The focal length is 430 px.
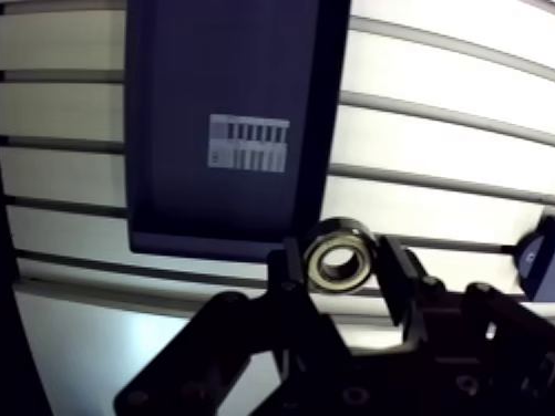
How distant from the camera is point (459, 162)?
0.287 meters

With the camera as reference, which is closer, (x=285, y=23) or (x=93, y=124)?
(x=285, y=23)

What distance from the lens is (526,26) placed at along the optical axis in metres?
0.243

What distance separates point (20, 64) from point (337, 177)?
0.239 meters

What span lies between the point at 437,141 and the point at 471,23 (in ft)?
0.285

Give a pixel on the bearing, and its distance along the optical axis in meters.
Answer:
(339,255), 0.184 meters

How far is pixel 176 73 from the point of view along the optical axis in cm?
25.0

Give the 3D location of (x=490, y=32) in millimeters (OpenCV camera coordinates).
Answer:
(146, -120, 246)

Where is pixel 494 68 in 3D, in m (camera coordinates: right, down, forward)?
(0.152, -0.098, 0.257)

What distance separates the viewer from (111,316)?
324 mm

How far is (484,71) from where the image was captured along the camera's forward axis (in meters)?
0.259

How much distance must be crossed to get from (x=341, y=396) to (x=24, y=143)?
0.297 metres

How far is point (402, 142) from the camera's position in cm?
28.1

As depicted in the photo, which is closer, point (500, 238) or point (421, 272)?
point (421, 272)

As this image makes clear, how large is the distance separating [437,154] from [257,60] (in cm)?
14.0

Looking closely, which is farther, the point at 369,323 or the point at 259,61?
the point at 369,323

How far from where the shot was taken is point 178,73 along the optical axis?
0.250 m

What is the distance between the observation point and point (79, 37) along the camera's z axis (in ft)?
0.795
